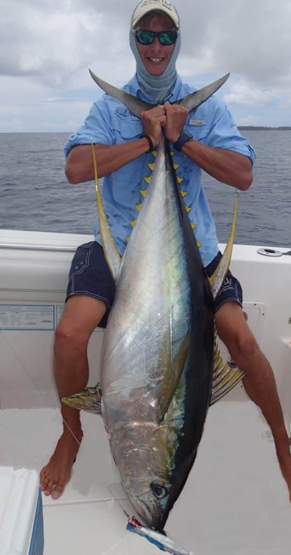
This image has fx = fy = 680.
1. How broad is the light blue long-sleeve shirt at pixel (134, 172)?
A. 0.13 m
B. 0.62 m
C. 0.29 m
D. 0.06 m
B.
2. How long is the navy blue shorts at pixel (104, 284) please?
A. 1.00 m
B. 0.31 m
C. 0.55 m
C.
